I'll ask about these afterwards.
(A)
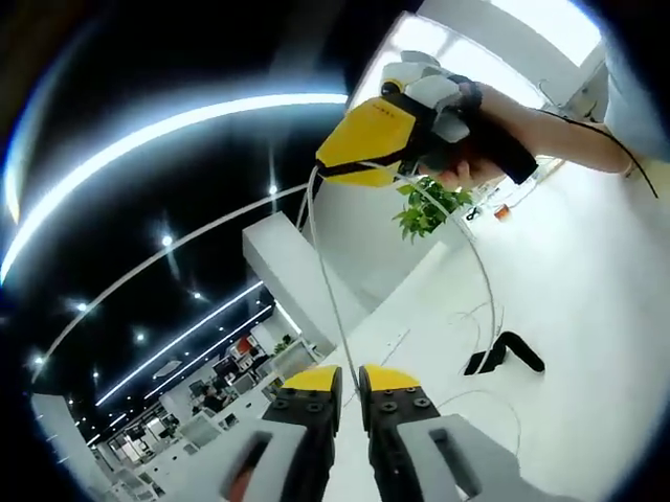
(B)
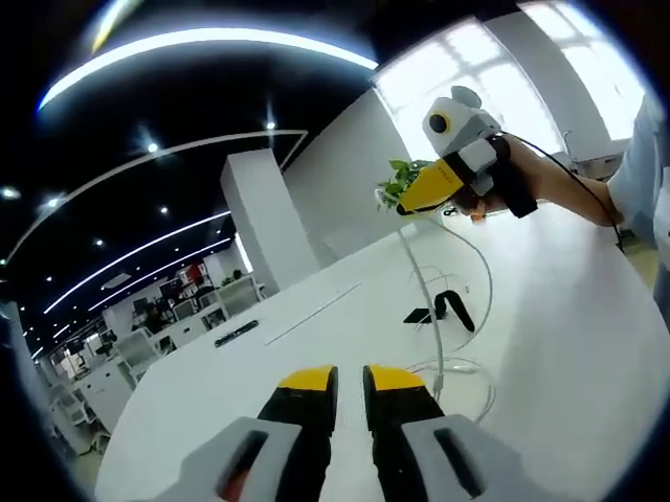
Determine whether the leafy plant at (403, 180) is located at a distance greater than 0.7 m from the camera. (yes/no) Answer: yes
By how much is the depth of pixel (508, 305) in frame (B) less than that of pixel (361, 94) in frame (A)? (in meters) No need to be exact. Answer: 1.8 m
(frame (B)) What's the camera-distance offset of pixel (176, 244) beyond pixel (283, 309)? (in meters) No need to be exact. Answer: 3.5 m
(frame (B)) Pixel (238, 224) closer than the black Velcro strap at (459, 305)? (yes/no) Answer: no
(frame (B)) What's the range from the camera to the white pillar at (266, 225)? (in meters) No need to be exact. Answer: 2.6 m
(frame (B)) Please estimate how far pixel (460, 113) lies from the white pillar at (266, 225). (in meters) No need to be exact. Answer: 2.7 m
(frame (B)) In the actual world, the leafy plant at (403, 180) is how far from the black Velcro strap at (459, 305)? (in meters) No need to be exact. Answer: 0.8 m
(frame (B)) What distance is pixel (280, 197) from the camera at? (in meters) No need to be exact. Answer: 2.8 m
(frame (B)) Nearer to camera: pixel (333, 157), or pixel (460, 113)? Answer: pixel (460, 113)
